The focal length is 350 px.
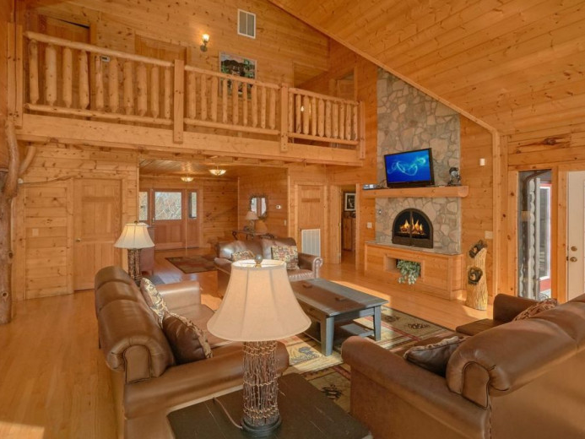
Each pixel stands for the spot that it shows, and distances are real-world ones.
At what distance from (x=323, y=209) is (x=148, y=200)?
5937mm

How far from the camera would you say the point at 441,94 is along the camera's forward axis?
4.93 metres

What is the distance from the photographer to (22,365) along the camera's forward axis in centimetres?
326

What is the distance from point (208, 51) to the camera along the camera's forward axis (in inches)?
277

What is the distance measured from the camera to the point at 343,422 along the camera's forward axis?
1526 millimetres

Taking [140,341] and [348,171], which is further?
[348,171]

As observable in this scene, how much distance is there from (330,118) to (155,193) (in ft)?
22.6

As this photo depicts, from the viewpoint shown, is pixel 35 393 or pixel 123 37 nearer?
pixel 35 393

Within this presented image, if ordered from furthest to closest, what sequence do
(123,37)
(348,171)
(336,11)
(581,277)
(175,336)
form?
(348,171) → (123,37) → (336,11) → (581,277) → (175,336)

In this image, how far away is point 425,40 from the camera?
427 centimetres

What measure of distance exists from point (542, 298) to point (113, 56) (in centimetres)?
662

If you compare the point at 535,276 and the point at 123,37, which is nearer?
the point at 535,276

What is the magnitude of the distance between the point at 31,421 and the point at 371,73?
286 inches

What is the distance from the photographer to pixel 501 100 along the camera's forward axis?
4432 millimetres

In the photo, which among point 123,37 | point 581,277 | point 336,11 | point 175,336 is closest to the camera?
point 175,336

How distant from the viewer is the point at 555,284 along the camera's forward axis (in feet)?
14.6

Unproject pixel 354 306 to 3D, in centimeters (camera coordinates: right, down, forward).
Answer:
(63, 88, 354)

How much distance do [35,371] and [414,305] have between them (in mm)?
4452

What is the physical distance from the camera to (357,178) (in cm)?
760

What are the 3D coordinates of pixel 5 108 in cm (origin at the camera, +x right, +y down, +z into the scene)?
(-328, -127, 405)

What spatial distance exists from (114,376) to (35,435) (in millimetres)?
622

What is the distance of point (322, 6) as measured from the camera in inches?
201

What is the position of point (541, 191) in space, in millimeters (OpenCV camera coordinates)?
(3369, -382, 4773)
